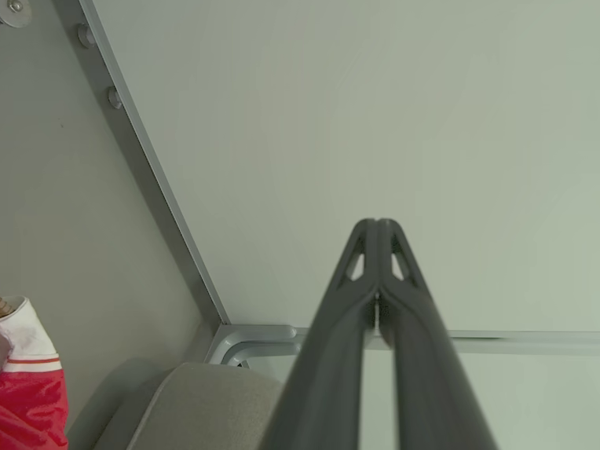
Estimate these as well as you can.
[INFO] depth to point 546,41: 43.8 cm.
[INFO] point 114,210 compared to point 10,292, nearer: Point 10,292.
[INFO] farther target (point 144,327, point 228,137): Point 144,327.
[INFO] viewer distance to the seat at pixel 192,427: 60.6 cm.
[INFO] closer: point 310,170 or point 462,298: Point 310,170.
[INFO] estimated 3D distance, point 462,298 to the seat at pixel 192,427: 54.5 cm.
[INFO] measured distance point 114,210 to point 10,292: 22.0 cm.
